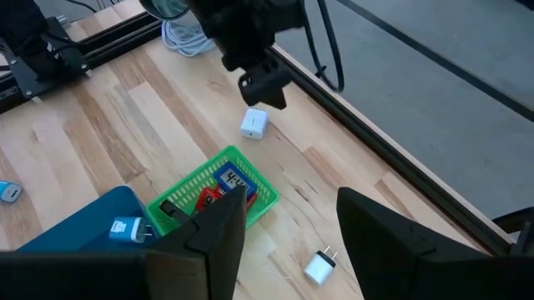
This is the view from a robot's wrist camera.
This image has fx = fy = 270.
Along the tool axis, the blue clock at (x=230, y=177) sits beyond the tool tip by 27.7 centimeters.
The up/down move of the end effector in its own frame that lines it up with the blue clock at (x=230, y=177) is 12.6 centimeters down.
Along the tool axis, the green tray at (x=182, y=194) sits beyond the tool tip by 25.6 centimeters.
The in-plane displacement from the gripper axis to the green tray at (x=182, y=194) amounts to 13.7 centimeters to the left and 14.3 centimeters down.
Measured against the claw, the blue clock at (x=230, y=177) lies left.
